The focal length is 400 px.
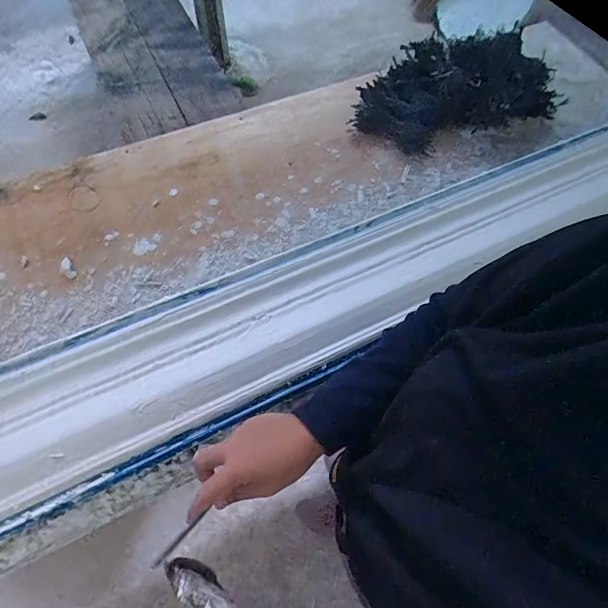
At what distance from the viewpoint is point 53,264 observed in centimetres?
65.6

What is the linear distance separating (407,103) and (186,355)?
680 mm

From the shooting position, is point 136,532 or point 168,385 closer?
point 168,385

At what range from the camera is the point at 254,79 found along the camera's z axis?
202.1 centimetres

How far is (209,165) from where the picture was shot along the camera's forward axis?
2.536 feet

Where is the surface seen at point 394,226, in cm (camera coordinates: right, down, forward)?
(14.5, -12.5, 64.4)

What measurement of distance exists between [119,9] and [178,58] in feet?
1.113

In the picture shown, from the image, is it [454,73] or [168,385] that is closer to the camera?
[168,385]

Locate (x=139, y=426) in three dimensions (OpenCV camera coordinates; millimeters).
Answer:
(-201, 149, 489)

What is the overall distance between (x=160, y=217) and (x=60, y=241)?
0.543 feet

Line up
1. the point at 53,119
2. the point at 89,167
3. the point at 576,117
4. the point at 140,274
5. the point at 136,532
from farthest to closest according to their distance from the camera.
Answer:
the point at 53,119 → the point at 136,532 → the point at 576,117 → the point at 89,167 → the point at 140,274

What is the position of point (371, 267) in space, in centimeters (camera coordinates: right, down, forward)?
(10.3, -5.5, 60.9)

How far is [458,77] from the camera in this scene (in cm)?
79.8

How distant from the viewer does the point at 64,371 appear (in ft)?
1.696

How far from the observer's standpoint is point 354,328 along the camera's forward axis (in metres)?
0.565

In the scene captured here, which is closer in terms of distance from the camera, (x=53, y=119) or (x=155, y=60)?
(x=155, y=60)

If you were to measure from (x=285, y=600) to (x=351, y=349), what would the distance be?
98.0 centimetres

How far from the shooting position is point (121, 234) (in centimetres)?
68.8

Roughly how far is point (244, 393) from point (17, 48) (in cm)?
254.2

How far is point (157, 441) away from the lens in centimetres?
49.3

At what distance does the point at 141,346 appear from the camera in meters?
0.535

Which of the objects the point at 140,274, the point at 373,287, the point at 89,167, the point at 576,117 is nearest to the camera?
the point at 373,287
